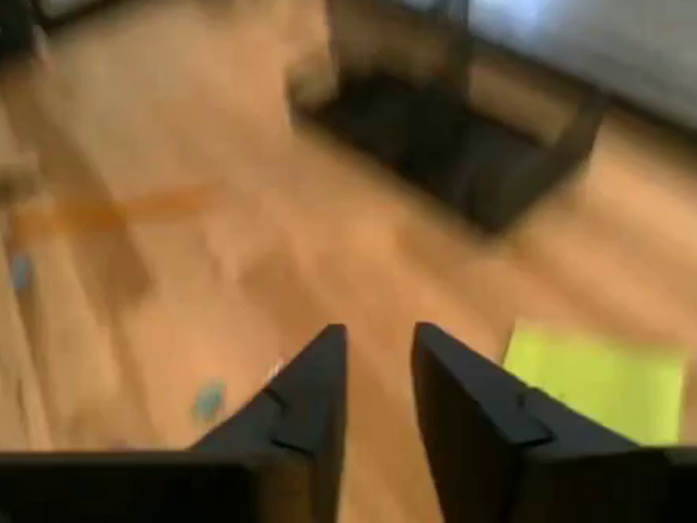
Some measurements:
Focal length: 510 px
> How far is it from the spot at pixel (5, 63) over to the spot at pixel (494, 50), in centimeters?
approx 51.2 cm
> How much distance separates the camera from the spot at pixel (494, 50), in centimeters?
About 40.5 cm.
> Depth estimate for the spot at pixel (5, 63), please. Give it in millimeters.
It's about 543 mm away.
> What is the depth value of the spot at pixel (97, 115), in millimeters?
Close to 450 mm.
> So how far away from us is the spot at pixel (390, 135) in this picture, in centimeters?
The spot at pixel (390, 135) sits about 36.8 cm away.
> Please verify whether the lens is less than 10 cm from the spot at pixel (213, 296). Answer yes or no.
no
